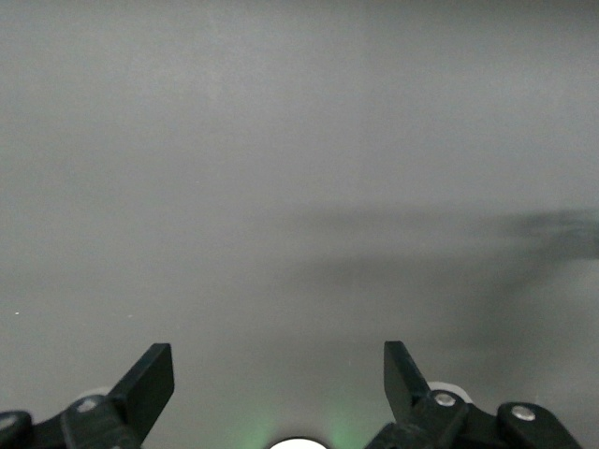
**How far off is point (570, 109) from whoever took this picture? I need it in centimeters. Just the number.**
53.3

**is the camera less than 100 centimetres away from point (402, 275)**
yes

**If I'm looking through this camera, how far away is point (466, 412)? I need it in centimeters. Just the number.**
10.1

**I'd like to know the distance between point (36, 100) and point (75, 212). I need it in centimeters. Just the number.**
16.8

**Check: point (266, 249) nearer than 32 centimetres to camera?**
no

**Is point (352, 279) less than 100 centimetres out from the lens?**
yes

